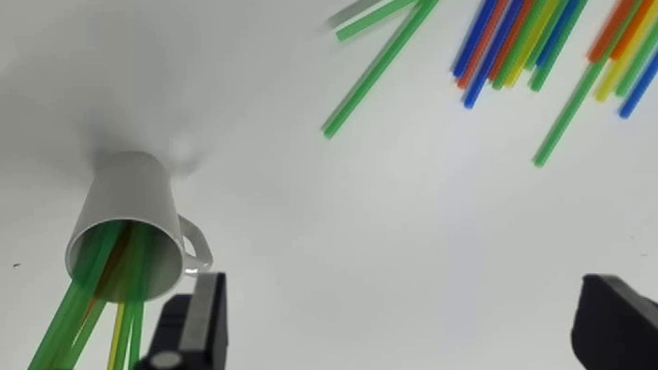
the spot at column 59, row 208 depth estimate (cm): 54
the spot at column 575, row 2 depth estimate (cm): 53
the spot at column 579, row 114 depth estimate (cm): 60
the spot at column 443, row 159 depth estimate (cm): 60
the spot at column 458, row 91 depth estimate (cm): 56
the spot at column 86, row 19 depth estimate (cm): 46
